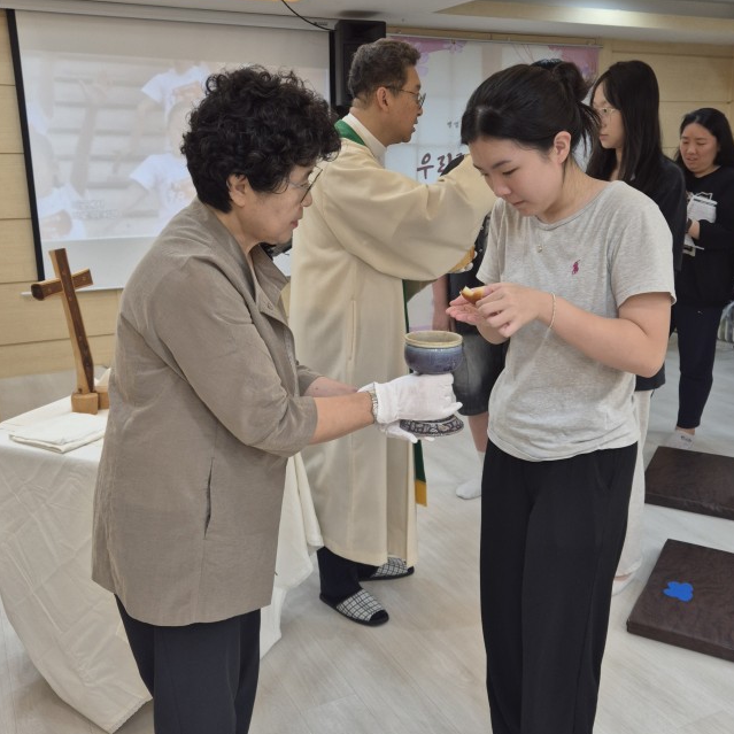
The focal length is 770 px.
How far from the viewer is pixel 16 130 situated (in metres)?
4.14

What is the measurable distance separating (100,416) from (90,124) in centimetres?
281

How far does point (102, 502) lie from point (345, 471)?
1039 millimetres

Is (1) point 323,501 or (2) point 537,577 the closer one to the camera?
(2) point 537,577

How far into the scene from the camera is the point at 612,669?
210cm

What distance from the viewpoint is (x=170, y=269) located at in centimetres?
108

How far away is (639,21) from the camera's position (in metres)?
4.90

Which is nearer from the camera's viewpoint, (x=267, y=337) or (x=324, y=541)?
(x=267, y=337)

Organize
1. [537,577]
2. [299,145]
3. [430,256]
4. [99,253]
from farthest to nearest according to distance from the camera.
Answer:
[99,253]
[430,256]
[537,577]
[299,145]

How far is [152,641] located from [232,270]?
0.65m

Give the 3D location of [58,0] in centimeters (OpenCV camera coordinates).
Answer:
(-158, -188, 397)

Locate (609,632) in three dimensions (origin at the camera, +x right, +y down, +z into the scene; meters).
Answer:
(0.71, 0.78, 2.26)

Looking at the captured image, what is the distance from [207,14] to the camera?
4323 millimetres

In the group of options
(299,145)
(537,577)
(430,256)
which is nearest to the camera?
(299,145)

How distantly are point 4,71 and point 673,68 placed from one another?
4634 mm

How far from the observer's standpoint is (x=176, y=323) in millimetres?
1080

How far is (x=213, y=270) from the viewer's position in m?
1.09

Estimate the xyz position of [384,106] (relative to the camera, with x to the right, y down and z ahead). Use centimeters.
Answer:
(5, -70, 207)

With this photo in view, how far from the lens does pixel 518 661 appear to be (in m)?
1.54

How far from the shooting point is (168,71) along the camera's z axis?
437cm

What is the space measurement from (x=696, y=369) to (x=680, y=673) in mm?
1704

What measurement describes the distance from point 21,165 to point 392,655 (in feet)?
11.0

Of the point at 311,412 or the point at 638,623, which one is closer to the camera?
the point at 311,412
